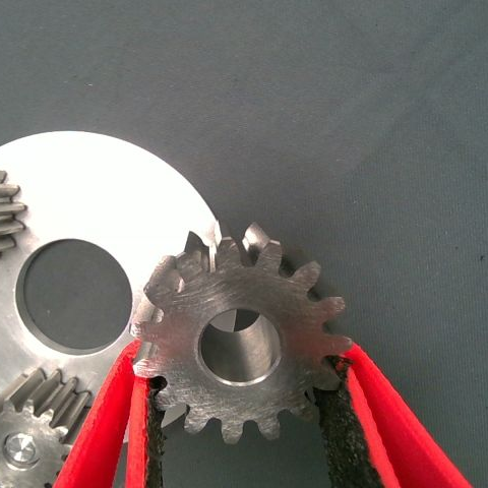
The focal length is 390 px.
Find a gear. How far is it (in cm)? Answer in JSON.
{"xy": [235, 375], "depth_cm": 7.8}
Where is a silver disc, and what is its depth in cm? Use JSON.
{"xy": [95, 188], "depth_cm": 15.6}
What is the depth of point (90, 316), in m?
0.169
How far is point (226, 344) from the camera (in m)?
0.087
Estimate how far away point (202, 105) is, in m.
0.158
